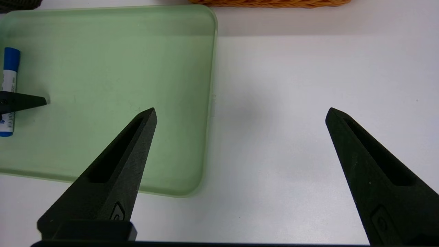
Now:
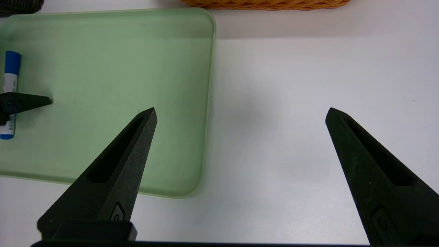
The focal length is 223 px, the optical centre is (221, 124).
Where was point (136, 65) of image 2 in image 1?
[137, 62]
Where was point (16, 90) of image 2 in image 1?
[15, 87]
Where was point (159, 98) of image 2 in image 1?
[159, 97]
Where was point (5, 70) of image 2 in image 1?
[4, 67]
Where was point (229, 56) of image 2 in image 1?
[230, 54]
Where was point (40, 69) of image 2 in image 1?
[40, 66]
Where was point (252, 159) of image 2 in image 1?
[253, 158]
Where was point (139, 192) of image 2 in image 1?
[139, 192]
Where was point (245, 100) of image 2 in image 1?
[246, 98]
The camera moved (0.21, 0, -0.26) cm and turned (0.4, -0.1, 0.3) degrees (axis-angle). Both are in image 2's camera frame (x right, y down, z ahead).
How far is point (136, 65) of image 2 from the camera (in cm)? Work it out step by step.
Match in image 1: (137, 62)
Lens distortion: small
Corrected for the turn = (137, 62) rotated by (-0.4, 0.1, -0.3) degrees = (137, 64)
Disparity in x = 137 − 136 = 1 px, too small to triangulate
Depth by eye ≈ 33.8 cm
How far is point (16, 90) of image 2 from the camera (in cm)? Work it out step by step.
Match in image 1: (15, 87)
Lens distortion: small
Corrected for the turn = (15, 87) rotated by (-0.4, 0.1, -0.3) degrees = (16, 90)
Disparity in x = 16 − 16 = 0 px, too small to triangulate
Depth by eye ≈ 36.9 cm
